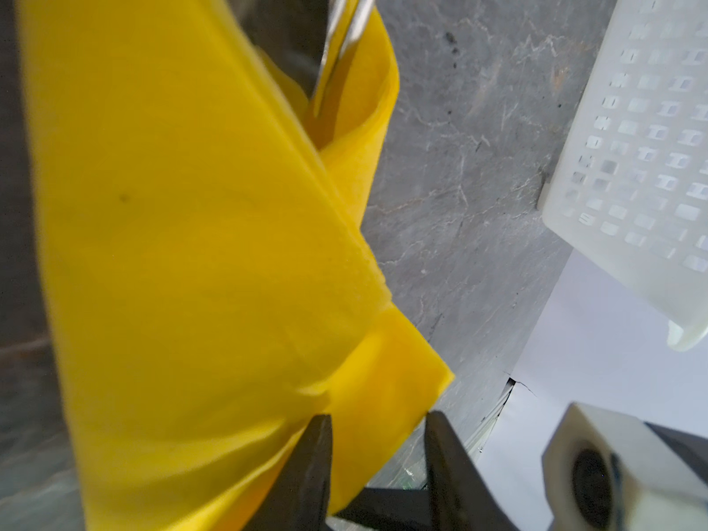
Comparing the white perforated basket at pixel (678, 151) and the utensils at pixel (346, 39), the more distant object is the white perforated basket.
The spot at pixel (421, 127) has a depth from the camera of four inches.
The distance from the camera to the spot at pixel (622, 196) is six inches.
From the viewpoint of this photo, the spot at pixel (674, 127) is six inches away.
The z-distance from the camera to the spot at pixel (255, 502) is four inches.
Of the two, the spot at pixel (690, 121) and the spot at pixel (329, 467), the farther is the spot at pixel (690, 121).
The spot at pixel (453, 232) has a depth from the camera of six inches.
